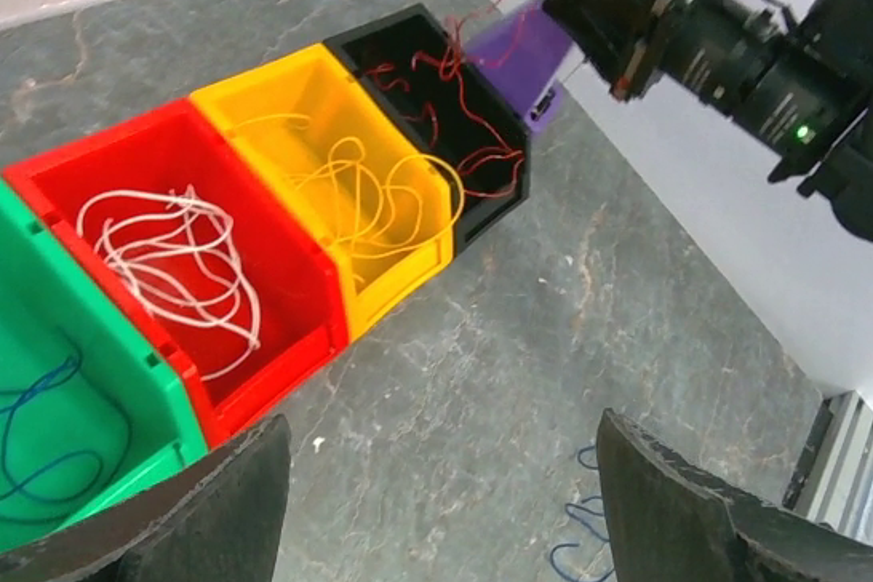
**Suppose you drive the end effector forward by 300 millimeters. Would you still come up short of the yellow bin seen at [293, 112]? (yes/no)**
Yes.

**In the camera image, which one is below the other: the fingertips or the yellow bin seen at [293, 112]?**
The fingertips.

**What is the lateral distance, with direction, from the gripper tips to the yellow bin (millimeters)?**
116 to the left

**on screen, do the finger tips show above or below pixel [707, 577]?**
Above.

